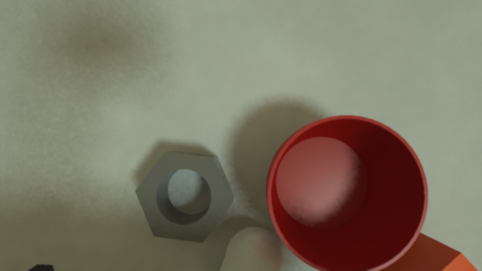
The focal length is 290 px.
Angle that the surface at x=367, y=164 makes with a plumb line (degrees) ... 23 degrees
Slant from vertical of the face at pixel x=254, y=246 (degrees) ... 51 degrees
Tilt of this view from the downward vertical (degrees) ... 2 degrees
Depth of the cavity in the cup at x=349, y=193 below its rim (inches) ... 1.4 inches
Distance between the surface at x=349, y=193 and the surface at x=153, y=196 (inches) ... 3.7 inches
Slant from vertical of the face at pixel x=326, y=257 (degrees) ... 3 degrees
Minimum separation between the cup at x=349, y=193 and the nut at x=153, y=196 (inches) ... 0.6 inches
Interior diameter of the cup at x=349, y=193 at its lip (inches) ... 2.2 inches
